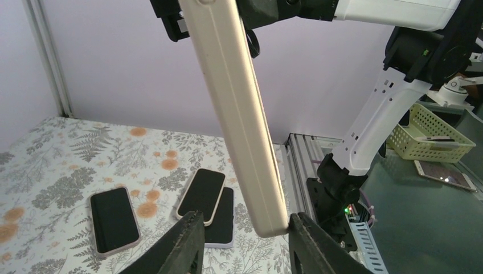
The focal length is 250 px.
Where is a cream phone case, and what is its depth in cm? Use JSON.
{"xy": [212, 17], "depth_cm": 6.0}
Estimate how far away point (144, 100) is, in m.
0.76
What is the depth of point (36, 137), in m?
0.65
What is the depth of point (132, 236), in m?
0.45
